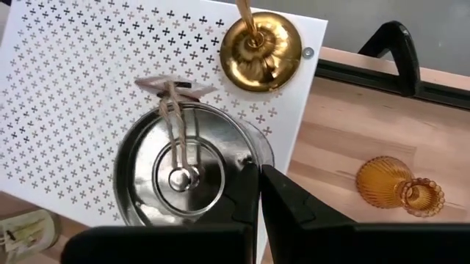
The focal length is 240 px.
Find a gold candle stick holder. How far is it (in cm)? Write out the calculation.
Location: (391, 189)
Edge pixels: (357, 175), (443, 195)
Size in the image = √((443 − 357)² + (195 − 175)²) = 88 px
True size ≈ 10.3 cm
Depth = focal length × true size ÷ size in the image = 240 × 10.3 ÷ 88 = 28.1 cm
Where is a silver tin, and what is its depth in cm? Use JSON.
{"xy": [162, 200], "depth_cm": 12.1}
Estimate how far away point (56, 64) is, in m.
0.237
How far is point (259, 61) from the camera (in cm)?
18.2
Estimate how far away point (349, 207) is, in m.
0.327
